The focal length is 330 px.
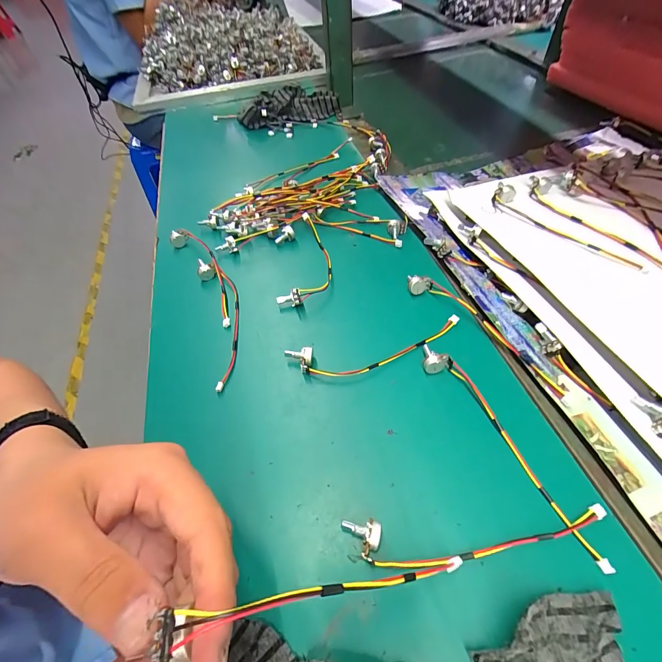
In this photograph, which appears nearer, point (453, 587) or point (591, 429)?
point (453, 587)

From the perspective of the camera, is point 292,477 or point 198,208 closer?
point 292,477

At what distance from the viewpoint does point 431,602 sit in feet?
0.64

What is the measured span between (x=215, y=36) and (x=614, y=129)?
2.677 ft

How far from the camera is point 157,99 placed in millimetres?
718

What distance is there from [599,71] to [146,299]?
6.555 feet

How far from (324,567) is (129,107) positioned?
1440 millimetres

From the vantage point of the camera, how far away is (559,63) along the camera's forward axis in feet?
1.96

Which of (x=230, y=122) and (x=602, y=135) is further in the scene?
(x=230, y=122)

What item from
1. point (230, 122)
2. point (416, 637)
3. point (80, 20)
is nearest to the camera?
point (416, 637)

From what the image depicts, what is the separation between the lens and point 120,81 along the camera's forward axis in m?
1.09

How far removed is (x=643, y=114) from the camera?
26.40 inches

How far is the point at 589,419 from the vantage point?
0.807 ft

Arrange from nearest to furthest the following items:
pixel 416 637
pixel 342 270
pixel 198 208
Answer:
pixel 416 637
pixel 342 270
pixel 198 208

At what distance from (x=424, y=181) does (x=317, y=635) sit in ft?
1.61

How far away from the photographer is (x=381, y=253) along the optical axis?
14.94 inches

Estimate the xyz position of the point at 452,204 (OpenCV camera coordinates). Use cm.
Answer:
(13.8, -14.5, 38.2)

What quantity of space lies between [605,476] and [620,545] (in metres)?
0.04

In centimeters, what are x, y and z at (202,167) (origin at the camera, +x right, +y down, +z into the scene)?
(-28.1, -35.6, 73.0)

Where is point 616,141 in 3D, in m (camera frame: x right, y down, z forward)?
(0.420, -0.278, 0.493)

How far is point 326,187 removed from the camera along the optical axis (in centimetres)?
42.9

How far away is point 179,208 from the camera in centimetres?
83.7

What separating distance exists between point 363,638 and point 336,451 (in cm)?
10.4
